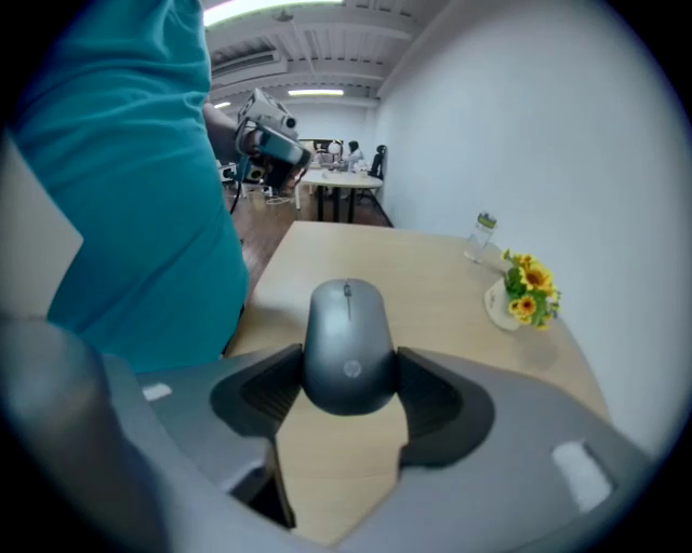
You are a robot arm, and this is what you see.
Input: What's the range from the camera to the bottle at 483,235? (in centimeters)
Output: approx. 46.1 centimetres
Input: For this image, determine the depth of the computer mouse at 347,344. (in centimeters)
Output: approx. 8.3 centimetres
Input: Estimate how far from the lens the point at 273,345 is. (in centimeters)
Output: approx. 24.9 centimetres
Input: Checking: how far is the point at 449,177 from my camera right now? (in centimeters)
Output: approx. 106.0 centimetres
